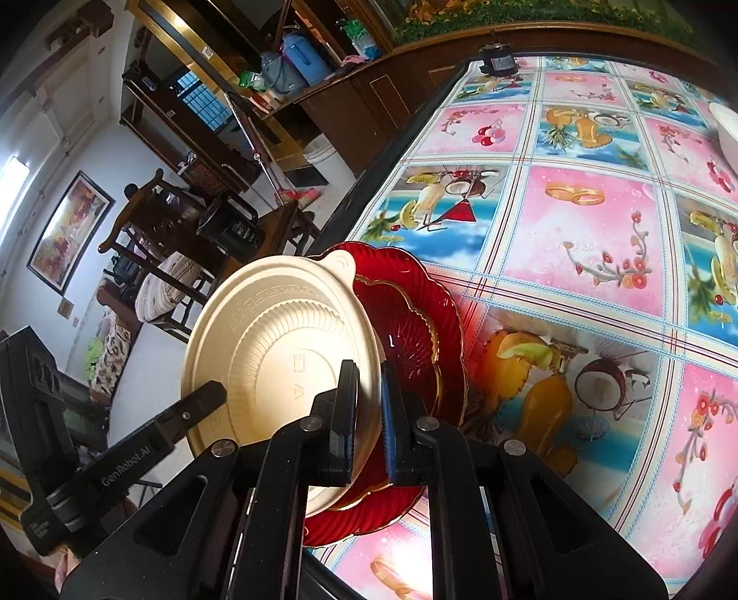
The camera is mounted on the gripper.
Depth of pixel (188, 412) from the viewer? approximately 0.133 meters
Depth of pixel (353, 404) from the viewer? approximately 0.089 meters
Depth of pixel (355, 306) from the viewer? approximately 0.120 meters
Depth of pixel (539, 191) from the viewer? approximately 0.188 meters
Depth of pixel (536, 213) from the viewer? approximately 0.181 meters
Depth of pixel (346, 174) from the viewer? approximately 1.723 meters
